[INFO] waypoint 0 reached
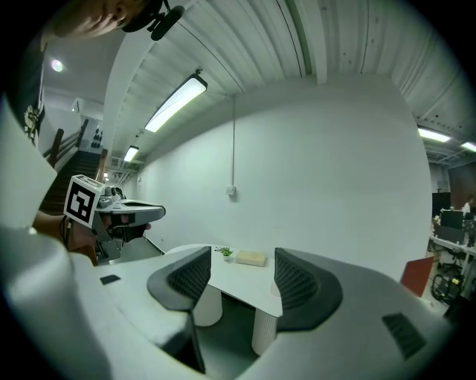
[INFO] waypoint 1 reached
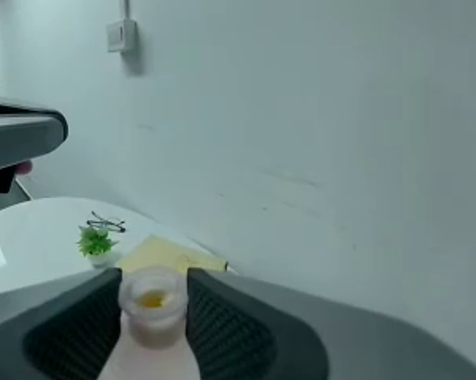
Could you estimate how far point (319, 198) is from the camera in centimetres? approx. 48.6 centimetres
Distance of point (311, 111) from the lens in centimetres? approx. 43.3 centimetres
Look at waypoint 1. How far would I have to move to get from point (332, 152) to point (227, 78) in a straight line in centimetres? approx. 25.1 centimetres
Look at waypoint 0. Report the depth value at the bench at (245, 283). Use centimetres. approx. 56.0 centimetres
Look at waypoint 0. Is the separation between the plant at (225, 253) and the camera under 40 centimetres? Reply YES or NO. NO
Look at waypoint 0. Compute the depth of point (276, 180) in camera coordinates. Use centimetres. approx. 93.3 centimetres
